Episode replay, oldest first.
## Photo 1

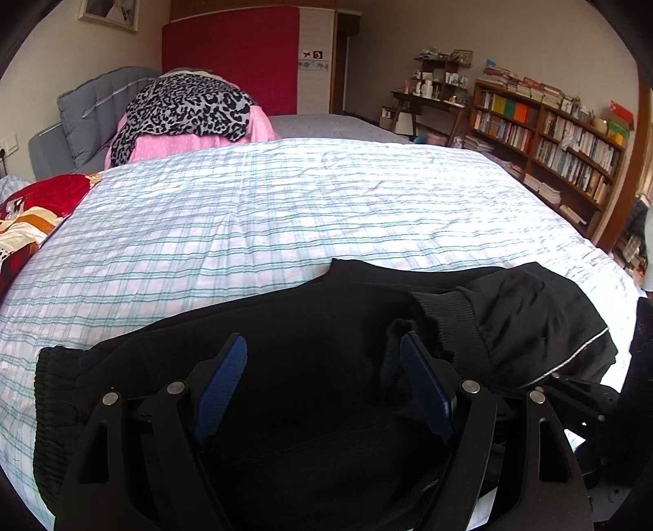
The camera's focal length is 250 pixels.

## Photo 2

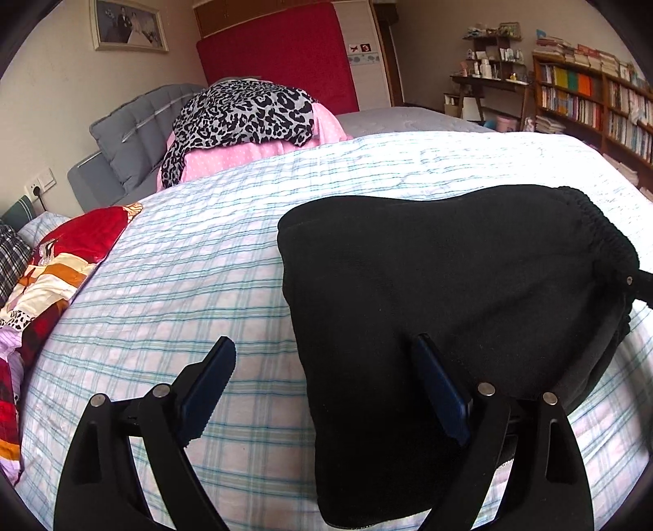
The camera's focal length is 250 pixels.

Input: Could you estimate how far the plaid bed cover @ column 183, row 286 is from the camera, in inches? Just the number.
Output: 10.1
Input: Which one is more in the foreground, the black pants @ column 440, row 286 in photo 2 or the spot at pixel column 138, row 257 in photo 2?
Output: black pants @ column 440, row 286 in photo 2
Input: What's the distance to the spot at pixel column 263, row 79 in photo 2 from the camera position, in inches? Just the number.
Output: 95.4
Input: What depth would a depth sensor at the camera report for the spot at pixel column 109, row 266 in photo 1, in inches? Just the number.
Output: 9.8
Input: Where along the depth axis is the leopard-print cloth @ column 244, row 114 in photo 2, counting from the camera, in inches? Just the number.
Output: 27.7
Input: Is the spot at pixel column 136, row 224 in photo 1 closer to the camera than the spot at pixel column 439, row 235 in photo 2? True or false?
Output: false
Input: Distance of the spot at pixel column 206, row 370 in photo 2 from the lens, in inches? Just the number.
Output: 3.3
